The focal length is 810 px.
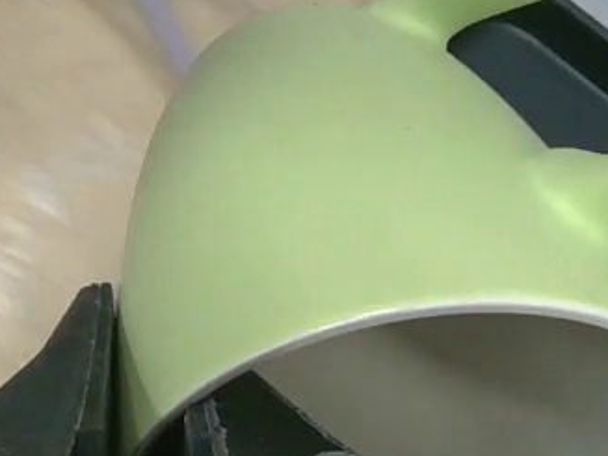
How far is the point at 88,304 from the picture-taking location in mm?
127

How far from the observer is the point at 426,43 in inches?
5.81

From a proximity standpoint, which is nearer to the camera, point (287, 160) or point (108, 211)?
point (287, 160)

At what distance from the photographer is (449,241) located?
10.0 centimetres

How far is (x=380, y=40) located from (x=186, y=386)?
0.241 feet

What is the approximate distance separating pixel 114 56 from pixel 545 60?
0.791 feet

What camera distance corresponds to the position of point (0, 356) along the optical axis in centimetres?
38.7

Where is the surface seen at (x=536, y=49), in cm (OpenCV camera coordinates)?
(12.6, -10.0, 47.9)

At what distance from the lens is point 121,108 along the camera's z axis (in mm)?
438

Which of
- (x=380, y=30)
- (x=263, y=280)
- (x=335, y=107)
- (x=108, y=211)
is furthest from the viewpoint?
(x=108, y=211)

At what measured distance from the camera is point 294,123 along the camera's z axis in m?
0.121

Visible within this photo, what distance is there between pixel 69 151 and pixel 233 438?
1.217 feet

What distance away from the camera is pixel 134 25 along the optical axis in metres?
0.456

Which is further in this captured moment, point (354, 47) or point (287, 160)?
point (354, 47)

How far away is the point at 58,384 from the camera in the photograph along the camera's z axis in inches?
3.71

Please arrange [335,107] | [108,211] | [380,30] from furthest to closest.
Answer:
1. [108,211]
2. [380,30]
3. [335,107]

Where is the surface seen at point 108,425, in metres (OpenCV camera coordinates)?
(-0.026, 0.026, 0.105)

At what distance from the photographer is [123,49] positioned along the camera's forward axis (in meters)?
0.450

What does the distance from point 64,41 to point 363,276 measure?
39.6 centimetres

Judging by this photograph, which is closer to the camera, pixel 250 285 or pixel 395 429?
pixel 250 285

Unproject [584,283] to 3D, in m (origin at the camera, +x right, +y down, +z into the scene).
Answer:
(0.032, 0.006, 0.100)

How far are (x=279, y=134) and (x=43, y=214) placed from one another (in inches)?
12.75

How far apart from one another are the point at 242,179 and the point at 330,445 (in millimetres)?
44
